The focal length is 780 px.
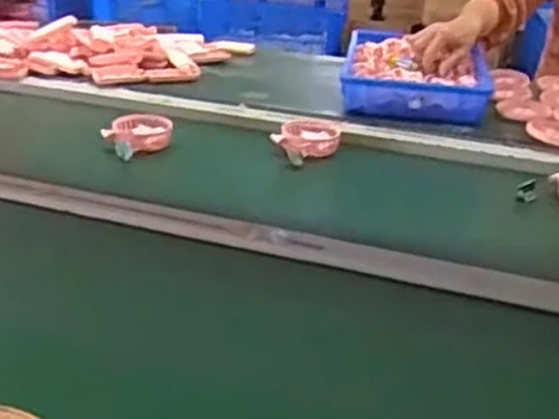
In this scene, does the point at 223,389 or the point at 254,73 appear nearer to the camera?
the point at 223,389

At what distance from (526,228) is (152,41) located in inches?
29.22

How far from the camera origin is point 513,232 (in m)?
1.069

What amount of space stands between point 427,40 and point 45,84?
0.643 meters

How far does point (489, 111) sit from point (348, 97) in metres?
0.212

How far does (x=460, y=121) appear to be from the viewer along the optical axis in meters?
1.183

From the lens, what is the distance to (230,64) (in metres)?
1.420

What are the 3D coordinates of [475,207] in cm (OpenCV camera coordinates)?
(26.9, -0.4, 108.8)

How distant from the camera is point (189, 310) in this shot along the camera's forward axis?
932 mm

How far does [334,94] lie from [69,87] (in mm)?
441

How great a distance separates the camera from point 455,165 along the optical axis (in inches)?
42.27

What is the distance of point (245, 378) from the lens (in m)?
0.918

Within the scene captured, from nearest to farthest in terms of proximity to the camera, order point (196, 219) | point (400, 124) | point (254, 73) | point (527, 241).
1. point (196, 219)
2. point (527, 241)
3. point (400, 124)
4. point (254, 73)

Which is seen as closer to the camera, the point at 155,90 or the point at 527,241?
the point at 527,241

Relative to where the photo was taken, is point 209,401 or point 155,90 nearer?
point 209,401

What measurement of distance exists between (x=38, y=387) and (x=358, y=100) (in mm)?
627

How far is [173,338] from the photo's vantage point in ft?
3.082

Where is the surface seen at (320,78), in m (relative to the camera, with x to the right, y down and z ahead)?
(0.070, -0.224, 1.335)

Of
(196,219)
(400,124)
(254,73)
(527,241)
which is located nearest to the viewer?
(196,219)

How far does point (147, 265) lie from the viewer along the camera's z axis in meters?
0.940

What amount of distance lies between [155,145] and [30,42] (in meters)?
0.399

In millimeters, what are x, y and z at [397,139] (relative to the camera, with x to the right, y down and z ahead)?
(165, -99, 1105)

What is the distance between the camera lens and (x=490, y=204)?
1070 mm
